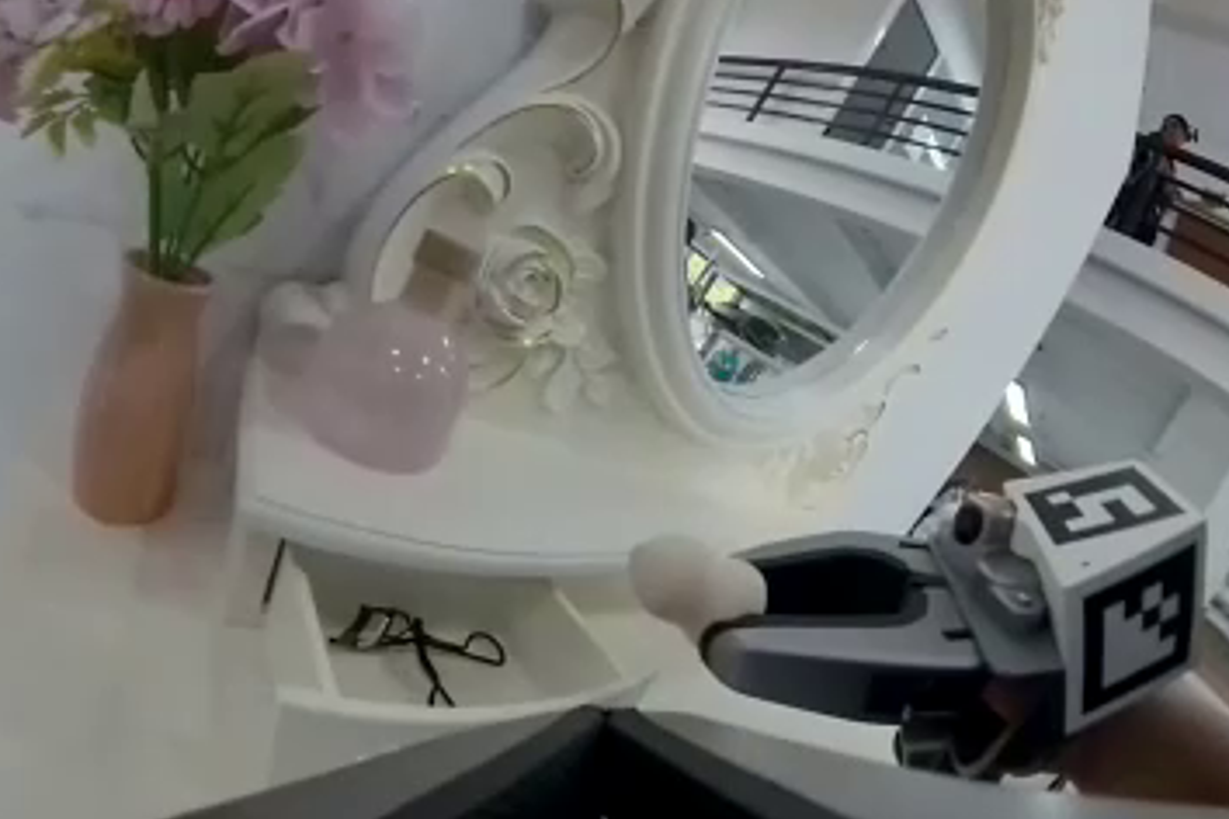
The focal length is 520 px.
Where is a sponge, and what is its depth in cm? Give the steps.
Pixel: (678, 584)
Opposite edges: (669, 623), (717, 551)
Apparent size = sqrt((717 - 669)**2 + (623 - 551)**2) = 87 px
Actual size ~ 3.4 cm
Distance = focal length * actual size / apparent size = 520 * 3.4 / 87 = 20.3 cm
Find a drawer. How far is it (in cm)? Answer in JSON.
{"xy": [456, 695], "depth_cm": 24.7}
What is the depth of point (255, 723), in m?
0.18
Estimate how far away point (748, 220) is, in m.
4.04
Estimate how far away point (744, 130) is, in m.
3.75
